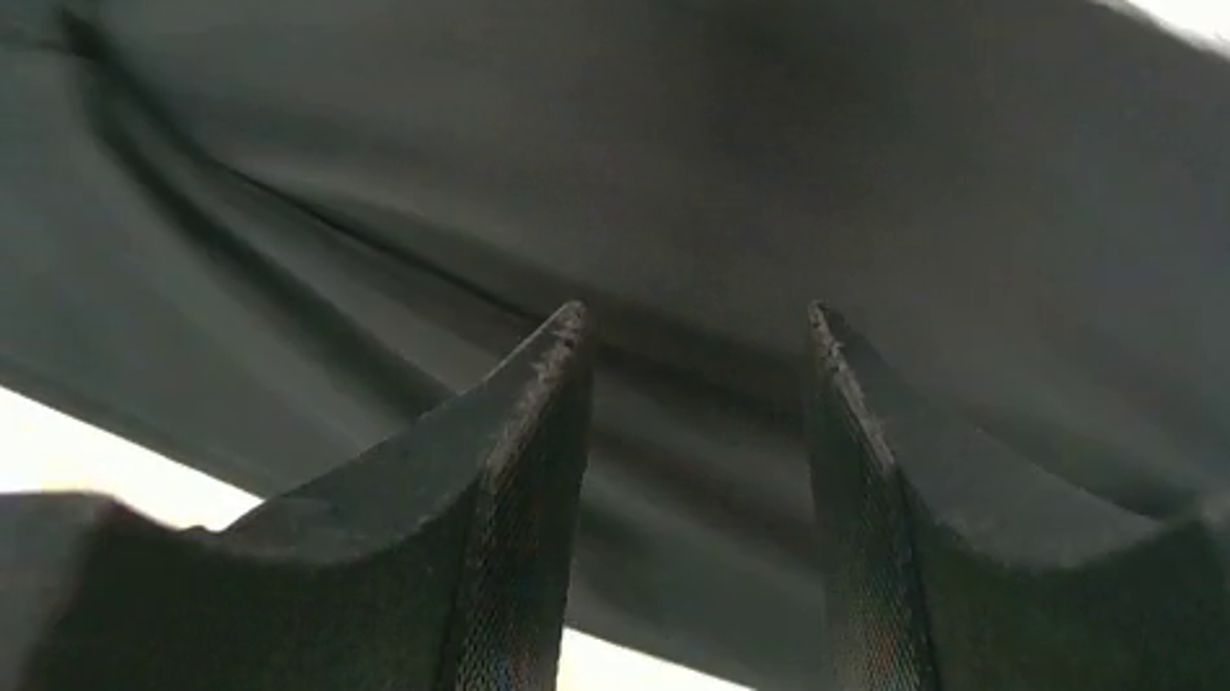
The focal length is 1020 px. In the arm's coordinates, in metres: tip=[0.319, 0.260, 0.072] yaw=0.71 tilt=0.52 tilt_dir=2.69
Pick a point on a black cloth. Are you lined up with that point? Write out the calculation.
Black cloth: pixel (327, 34)
Spot straight below the gripper: (756, 196)
Gap right in the picture ≈ -0.086 m
Gap up in the picture ≈ 0.028 m
Picture right, in the arm's axes = (cos(yaw), sin(yaw)) = (cos(0.71), sin(0.71)) = (0.758, 0.652)
Picture up, in the arm's axes = (-sin(yaw), cos(yaw)) = (-0.652, 0.758)
Move = gap right · picture right + gap up · picture up = -0.086 · (0.758, 0.652) + 0.028 · (-0.652, 0.758) = (-0.083, -0.035) m
Target = tip + move = (0.319, 0.260) + (-0.083, -0.035) = (0.236, 0.225) m
Distance to move = √((-0.083)² + (-0.035)²) = 0.090 m
Lined up (within 0.02 m)? 0.090 ≥ 0.02, so no
